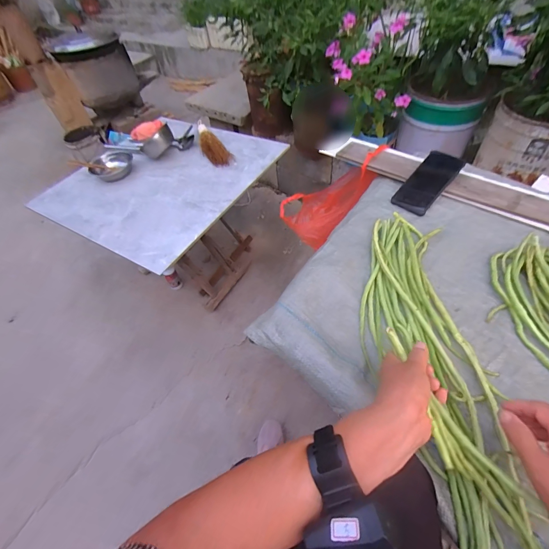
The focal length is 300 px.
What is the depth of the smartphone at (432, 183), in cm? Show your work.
Opposite edges: (451, 155), (404, 209)
Physical size across the view ≈ 15.9 cm
Apparent size = sqrt((451 - 404)^2 + (209 - 155)^2) = 72 px
Distance from the camera = focal length * physical size / apparent size = 300 * 15.9 / 72 = 66.2 cm
